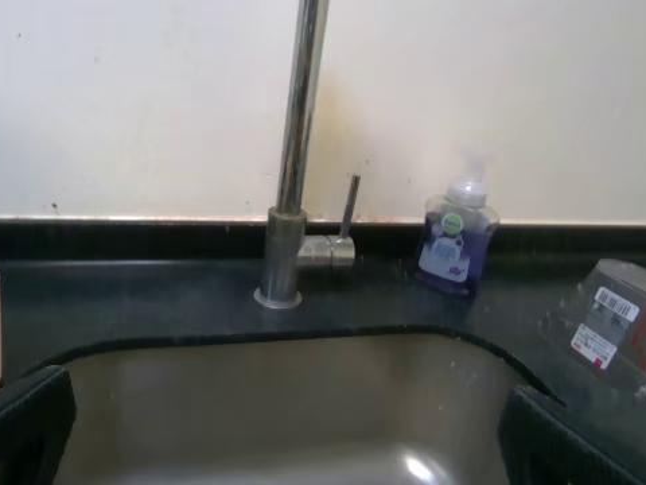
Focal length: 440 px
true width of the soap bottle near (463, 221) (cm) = 7.4
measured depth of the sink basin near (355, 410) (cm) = 44.9
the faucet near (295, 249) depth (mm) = 416
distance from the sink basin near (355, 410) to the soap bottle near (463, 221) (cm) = 23.5
